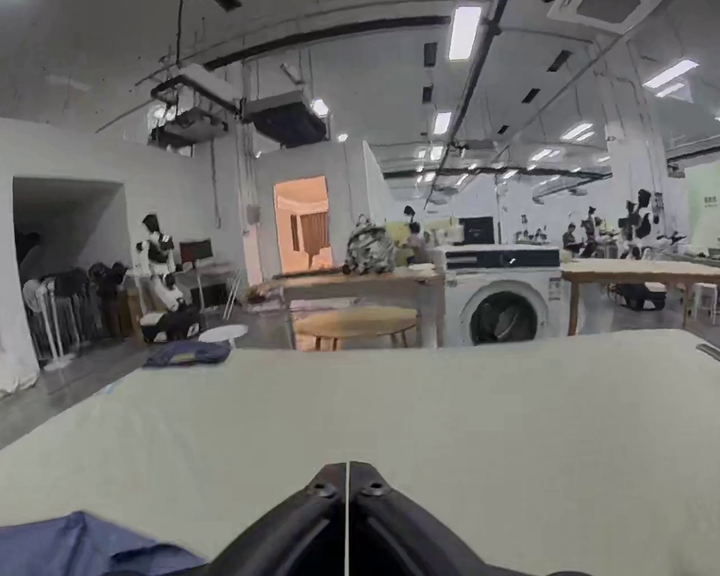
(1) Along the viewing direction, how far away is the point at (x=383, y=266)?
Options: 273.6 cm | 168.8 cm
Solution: 168.8 cm
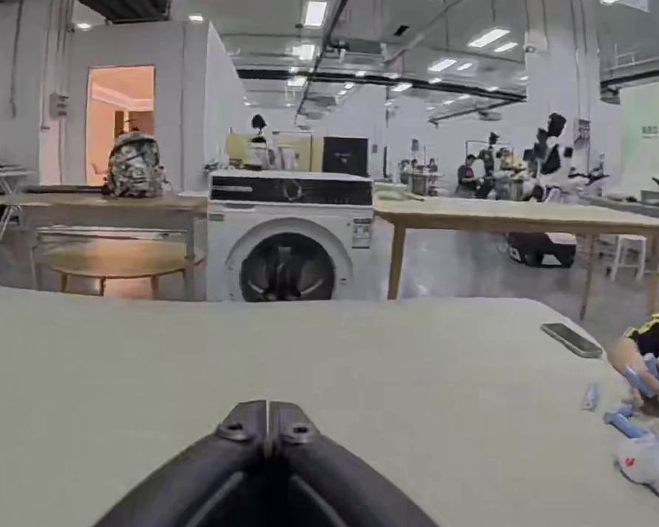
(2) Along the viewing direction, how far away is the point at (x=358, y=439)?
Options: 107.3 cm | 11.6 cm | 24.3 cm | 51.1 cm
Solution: 51.1 cm
